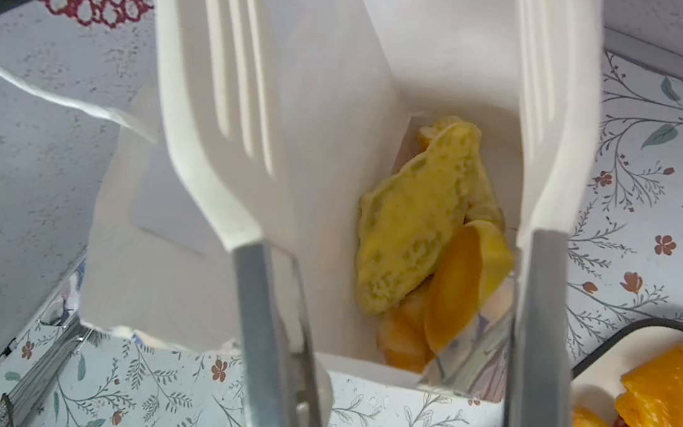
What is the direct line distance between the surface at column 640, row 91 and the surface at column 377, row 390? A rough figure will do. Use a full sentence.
The surface at column 640, row 91 and the surface at column 377, row 390 are 35 cm apart.
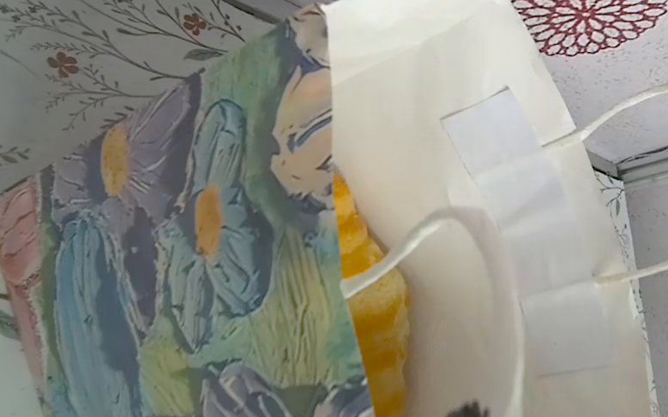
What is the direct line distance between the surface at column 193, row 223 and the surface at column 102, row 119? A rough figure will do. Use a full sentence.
The surface at column 193, row 223 and the surface at column 102, row 119 are 24 cm apart.
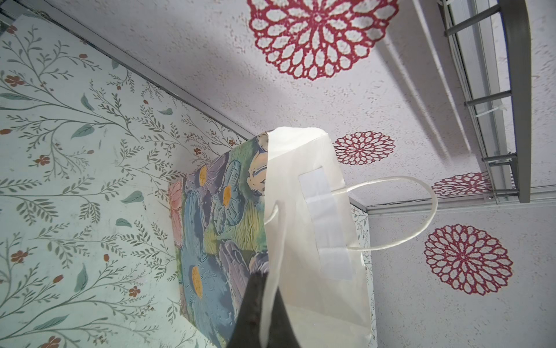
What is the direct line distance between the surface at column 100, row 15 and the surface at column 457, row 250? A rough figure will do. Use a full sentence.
The surface at column 100, row 15 and the surface at column 457, row 250 are 113 cm apart.
